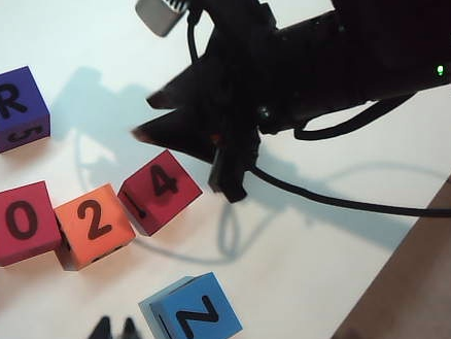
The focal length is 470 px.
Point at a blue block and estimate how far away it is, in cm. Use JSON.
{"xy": [9, 98], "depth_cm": 40.0}
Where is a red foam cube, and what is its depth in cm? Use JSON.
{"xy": [160, 189], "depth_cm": 40.1}
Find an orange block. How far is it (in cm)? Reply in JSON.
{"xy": [94, 224], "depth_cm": 37.9}
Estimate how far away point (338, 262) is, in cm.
46.6
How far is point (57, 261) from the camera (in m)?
0.412
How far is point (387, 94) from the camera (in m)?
0.253
